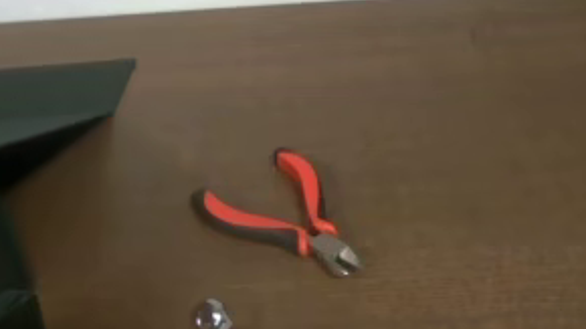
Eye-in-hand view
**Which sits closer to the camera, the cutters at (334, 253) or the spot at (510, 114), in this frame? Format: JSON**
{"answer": "cutters at (334, 253)"}

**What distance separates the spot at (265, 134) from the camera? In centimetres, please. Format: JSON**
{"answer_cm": 44.8}

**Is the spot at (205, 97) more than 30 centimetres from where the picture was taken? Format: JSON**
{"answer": true}

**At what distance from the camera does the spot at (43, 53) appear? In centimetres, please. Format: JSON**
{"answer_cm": 57.8}

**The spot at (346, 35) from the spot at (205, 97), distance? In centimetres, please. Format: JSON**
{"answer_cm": 14.0}

